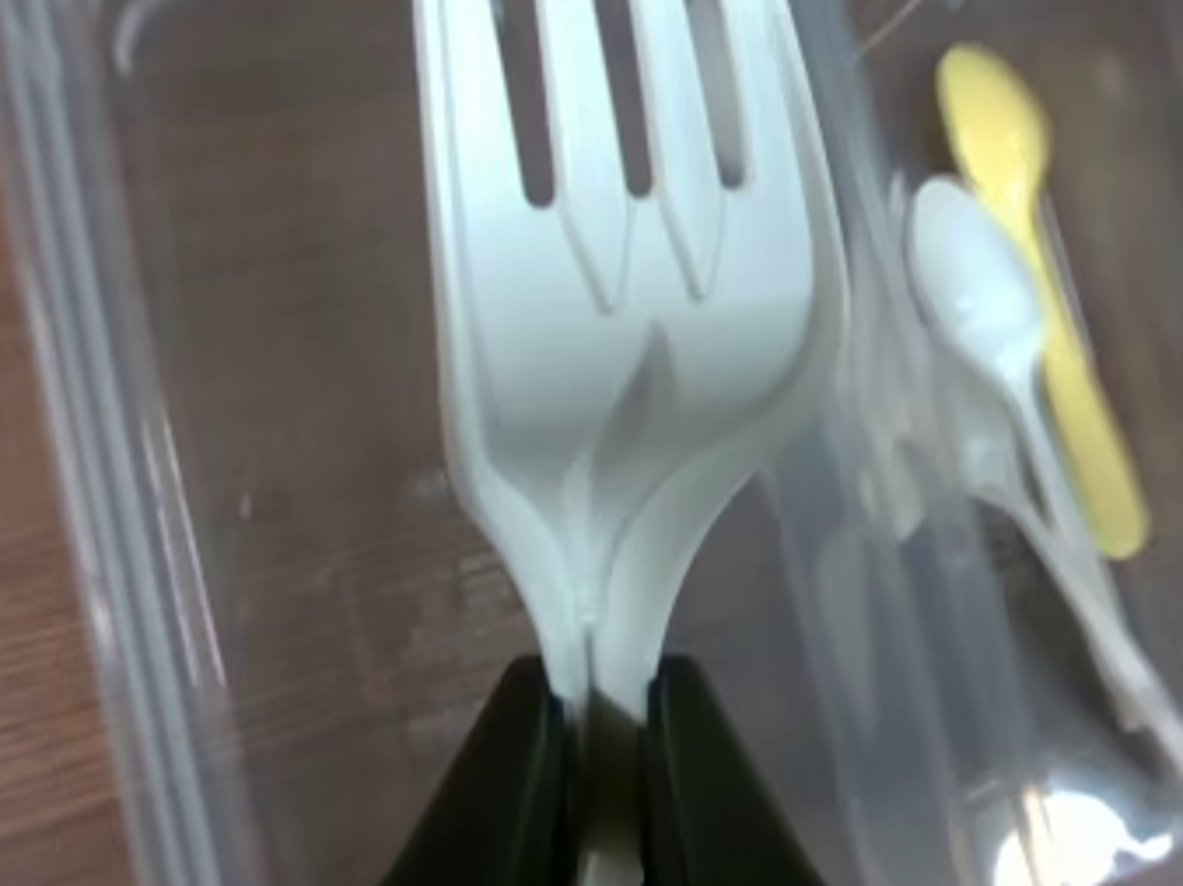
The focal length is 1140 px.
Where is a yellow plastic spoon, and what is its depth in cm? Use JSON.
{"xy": [999, 127], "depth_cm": 34.5}
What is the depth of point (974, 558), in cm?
32.5
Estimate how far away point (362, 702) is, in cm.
27.1
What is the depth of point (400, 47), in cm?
30.6
